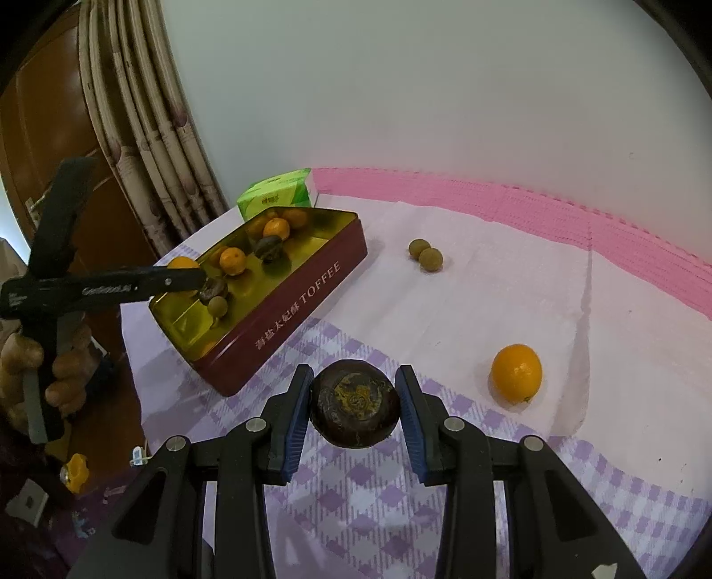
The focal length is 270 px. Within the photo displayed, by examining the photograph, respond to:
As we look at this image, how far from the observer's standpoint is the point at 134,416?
2.715 ft

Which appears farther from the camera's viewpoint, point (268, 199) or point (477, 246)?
point (268, 199)

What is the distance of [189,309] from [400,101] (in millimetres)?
505

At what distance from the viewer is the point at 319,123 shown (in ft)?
1.835

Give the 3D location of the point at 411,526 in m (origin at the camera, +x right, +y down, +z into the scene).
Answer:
(0.034, 0.132, 0.120)

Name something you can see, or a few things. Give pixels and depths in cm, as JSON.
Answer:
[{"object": "tin", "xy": [294, 307], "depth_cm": 24.9}, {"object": "dark passion fruit", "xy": [355, 403], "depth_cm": 10.0}]

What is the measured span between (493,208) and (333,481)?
389 mm

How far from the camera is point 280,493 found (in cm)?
14.8

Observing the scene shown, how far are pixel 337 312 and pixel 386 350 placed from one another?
68 mm

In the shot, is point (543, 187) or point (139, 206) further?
point (139, 206)

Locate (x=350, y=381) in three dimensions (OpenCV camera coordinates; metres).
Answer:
(-0.002, 0.031, 0.107)

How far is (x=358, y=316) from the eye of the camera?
254mm

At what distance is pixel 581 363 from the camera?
0.526ft

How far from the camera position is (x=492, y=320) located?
217mm

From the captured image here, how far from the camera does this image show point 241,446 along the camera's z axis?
0.220 ft

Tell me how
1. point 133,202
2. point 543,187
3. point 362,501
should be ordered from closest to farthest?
point 362,501
point 543,187
point 133,202

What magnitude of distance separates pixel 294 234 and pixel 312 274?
169mm

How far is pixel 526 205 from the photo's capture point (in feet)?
1.122
